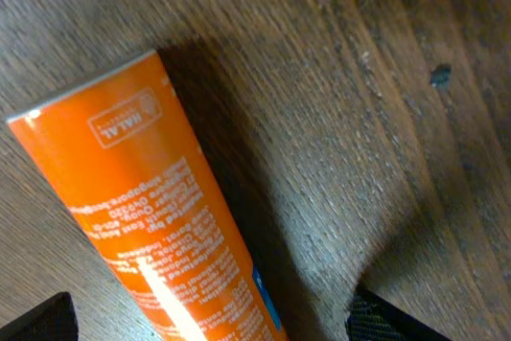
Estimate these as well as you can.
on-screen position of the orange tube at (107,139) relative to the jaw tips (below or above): Above.
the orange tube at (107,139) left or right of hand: Left.
